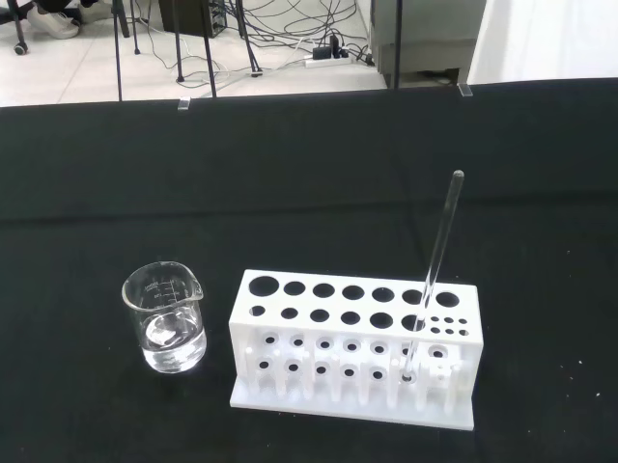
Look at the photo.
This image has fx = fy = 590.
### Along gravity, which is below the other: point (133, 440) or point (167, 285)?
point (133, 440)

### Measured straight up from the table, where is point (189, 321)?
about 5.6 cm

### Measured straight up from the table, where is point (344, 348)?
about 5.3 cm

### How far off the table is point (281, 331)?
about 7.9 cm

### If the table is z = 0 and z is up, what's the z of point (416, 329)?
about 8.5 cm

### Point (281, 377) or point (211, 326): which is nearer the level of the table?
point (211, 326)

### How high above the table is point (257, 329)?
about 8.0 cm

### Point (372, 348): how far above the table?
about 5.8 cm

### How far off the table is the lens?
about 49.7 cm

